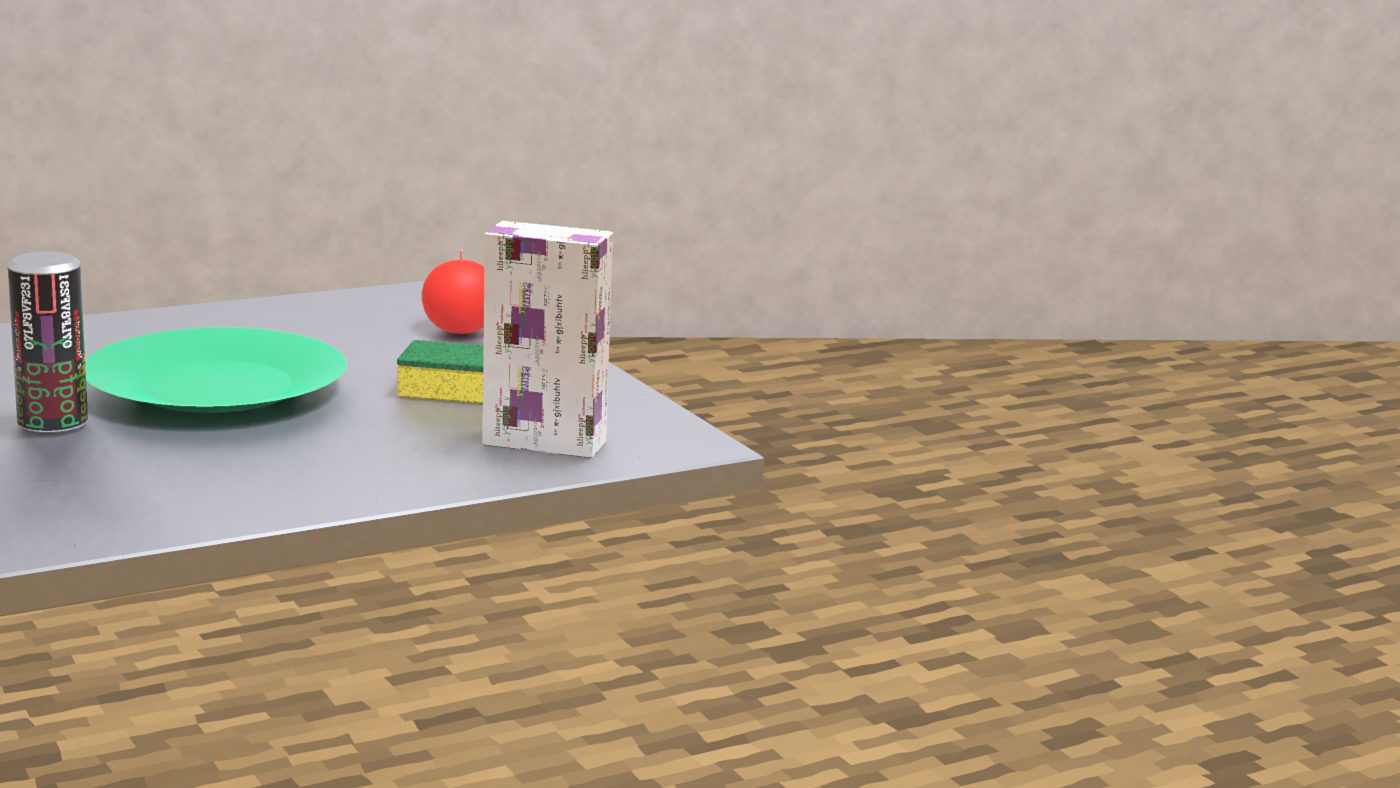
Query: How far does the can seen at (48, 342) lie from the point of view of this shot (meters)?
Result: About 1.60 m
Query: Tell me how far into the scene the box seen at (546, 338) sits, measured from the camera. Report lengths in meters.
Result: About 1.61 m
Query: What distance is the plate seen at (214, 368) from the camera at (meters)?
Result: About 1.79 m
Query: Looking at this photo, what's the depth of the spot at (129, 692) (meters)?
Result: About 2.80 m
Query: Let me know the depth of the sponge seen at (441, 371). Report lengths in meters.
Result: About 1.74 m
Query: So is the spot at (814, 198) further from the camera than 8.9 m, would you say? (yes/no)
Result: No
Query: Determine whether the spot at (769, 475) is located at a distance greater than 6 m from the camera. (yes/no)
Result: No
